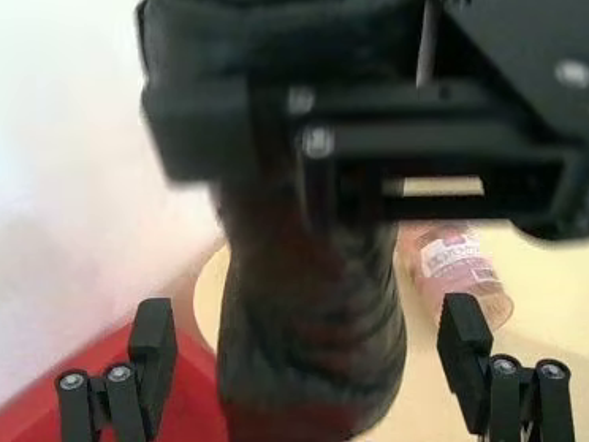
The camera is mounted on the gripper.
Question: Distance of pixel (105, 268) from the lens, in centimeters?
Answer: 29.9 cm

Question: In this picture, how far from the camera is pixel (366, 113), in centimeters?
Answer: 9.1 cm

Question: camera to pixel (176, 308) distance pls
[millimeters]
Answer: 333 mm

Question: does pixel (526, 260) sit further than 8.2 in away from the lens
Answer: yep

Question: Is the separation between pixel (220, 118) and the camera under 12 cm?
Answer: yep

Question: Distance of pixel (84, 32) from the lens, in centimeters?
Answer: 23.7 cm

